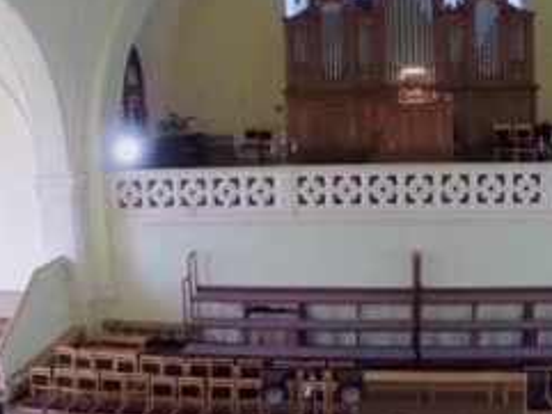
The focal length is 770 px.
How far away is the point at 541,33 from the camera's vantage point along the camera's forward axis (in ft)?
51.9

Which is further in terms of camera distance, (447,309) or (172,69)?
(172,69)

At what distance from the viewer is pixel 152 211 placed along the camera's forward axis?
41.6ft

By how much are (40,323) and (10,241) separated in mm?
4694

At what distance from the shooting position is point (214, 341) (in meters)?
12.1

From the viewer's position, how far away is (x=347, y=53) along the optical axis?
14.5 meters

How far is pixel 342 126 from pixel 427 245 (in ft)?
11.7

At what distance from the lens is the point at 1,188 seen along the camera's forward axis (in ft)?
53.1

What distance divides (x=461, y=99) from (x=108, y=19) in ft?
22.1

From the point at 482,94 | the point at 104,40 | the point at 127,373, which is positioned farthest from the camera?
the point at 482,94

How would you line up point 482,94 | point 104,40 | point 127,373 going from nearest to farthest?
1. point 127,373
2. point 104,40
3. point 482,94

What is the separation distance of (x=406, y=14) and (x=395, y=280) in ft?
17.5

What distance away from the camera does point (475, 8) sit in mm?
14507

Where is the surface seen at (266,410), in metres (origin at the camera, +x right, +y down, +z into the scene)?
(-0.12, 2.69, 10.14)

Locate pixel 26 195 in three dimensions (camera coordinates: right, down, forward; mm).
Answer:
(-5144, -227, 16065)

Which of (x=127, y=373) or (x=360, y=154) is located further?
(x=360, y=154)

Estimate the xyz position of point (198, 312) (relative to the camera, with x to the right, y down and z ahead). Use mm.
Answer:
(-1264, 1717, 12549)

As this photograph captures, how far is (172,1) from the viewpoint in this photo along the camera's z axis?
16.2 meters

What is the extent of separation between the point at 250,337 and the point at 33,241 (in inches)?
243

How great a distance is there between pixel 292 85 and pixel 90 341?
5963 mm

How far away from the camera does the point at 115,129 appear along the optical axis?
13.1 m

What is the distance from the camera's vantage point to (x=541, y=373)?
10.2 metres

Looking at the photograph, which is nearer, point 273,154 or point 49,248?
point 49,248
